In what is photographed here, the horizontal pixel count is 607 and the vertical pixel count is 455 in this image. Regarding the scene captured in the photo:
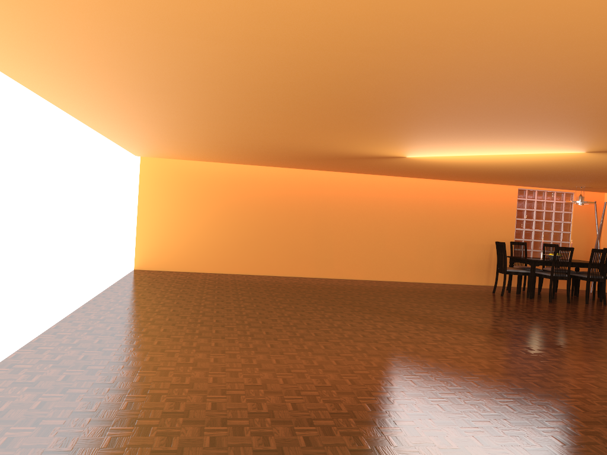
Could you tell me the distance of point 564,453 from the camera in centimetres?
241

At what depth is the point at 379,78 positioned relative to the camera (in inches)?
102

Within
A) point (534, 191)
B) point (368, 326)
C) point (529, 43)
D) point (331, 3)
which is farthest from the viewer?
point (534, 191)

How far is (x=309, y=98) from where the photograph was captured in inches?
124

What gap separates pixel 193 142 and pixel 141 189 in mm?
2841

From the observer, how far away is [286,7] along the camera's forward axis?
5.83ft

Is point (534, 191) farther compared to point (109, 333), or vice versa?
point (534, 191)

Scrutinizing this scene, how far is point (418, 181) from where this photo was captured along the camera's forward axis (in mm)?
8805

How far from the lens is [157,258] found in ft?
26.9

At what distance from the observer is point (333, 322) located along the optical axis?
5.06 metres

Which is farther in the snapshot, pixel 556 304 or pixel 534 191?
pixel 534 191

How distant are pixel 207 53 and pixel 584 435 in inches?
103

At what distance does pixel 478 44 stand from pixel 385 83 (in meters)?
0.71

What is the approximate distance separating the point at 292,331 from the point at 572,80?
2.98 m

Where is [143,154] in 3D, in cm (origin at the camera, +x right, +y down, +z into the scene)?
(-225, -102, 741)

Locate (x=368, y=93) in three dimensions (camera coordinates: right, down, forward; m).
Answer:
(0.36, -0.75, 2.93)

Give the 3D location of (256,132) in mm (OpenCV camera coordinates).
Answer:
(-415, -837, 4626)

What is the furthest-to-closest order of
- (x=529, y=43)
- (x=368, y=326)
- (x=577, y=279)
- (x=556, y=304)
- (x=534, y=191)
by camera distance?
(x=534, y=191) → (x=577, y=279) → (x=556, y=304) → (x=368, y=326) → (x=529, y=43)

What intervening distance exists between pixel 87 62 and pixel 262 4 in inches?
51.2

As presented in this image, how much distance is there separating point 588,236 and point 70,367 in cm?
894

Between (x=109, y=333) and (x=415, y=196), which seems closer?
(x=109, y=333)

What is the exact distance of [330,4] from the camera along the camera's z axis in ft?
5.67

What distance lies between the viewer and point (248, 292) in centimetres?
655
